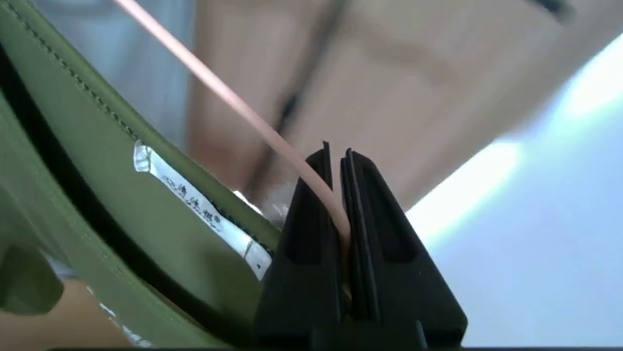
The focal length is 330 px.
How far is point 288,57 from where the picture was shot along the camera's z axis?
780 millimetres

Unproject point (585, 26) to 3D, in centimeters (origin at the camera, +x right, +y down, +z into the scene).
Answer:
(58.4, -31.7, 68.1)

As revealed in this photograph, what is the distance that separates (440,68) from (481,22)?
132 mm

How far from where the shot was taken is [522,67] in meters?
0.765

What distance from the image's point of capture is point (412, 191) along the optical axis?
1130 millimetres

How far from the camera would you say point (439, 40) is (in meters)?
0.776

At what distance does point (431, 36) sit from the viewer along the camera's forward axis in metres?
0.767

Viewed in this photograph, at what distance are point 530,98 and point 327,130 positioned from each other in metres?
0.536

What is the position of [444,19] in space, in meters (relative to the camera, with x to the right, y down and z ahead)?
(0.305, -0.356, 0.737)

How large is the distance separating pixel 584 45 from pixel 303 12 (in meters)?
0.616

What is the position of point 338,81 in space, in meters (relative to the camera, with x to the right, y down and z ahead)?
(0.071, -0.245, 0.853)

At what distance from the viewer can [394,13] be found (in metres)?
0.712

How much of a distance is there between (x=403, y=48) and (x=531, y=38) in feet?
0.915

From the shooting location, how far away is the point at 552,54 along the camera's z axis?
728 millimetres

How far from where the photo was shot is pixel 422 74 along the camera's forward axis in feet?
2.735

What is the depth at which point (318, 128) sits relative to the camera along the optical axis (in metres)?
0.980

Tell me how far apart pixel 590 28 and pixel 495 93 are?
0.214m

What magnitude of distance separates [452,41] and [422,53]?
74mm
